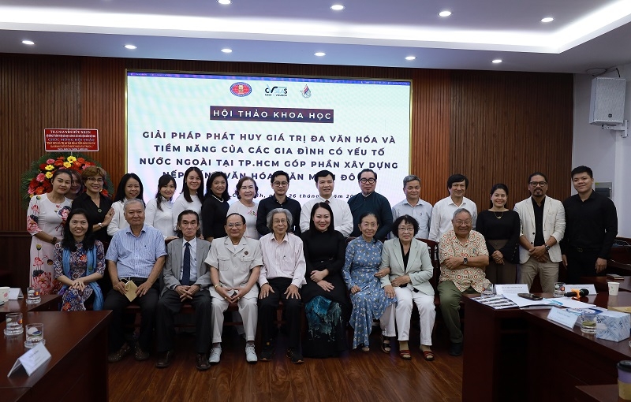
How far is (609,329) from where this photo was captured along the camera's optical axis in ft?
6.93

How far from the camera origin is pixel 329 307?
380 centimetres

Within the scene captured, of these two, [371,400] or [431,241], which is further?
[431,241]

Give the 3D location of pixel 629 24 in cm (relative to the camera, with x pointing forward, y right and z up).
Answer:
(421, 286, 160)

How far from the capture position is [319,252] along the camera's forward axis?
4.06 meters

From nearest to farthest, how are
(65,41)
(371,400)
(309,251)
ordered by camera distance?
(371,400) → (309,251) → (65,41)

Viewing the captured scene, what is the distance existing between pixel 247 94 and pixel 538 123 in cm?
392

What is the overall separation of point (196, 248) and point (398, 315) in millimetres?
1815

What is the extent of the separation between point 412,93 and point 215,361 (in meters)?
4.15

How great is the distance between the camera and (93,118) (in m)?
5.62

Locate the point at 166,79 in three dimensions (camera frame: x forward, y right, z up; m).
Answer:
(5.68, -1.83, 1.50)

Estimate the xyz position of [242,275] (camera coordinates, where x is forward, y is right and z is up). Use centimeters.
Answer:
(391, -62, -63)

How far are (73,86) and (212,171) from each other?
1951 millimetres

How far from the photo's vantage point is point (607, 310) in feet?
7.79

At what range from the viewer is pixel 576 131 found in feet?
20.5

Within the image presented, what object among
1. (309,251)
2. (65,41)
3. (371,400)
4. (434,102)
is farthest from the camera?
(434,102)

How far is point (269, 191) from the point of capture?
5895mm

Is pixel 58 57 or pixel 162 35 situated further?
pixel 58 57

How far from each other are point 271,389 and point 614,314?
211 cm

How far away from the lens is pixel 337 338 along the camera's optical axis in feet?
12.6

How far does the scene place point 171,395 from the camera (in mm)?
3070

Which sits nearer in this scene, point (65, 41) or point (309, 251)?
point (309, 251)

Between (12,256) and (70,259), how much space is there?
2496 millimetres
